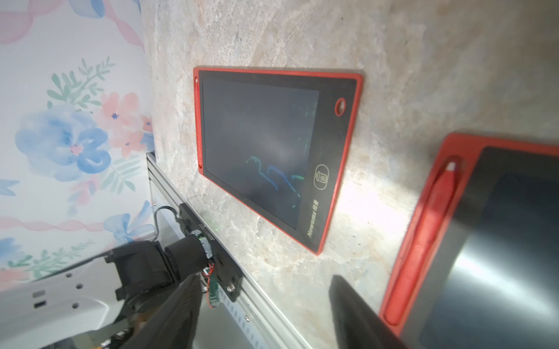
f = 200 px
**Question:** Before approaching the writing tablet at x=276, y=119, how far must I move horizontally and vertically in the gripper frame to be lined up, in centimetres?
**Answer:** 1 to the right, 5 up

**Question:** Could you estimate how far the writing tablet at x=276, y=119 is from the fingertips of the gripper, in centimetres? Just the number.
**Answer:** 14

